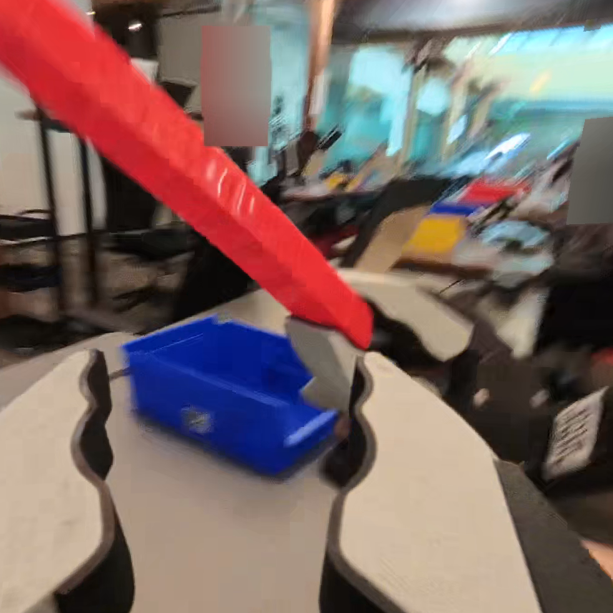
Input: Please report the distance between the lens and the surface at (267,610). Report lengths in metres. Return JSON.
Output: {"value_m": 0.401}
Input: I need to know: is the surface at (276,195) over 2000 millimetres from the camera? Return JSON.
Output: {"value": true}
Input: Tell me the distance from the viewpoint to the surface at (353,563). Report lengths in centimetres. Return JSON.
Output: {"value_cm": 6.8}
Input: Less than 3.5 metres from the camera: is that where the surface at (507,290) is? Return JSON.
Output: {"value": true}
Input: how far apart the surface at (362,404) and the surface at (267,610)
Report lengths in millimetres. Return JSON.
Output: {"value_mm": 386}
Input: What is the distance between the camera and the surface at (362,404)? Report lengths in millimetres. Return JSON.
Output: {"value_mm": 107}
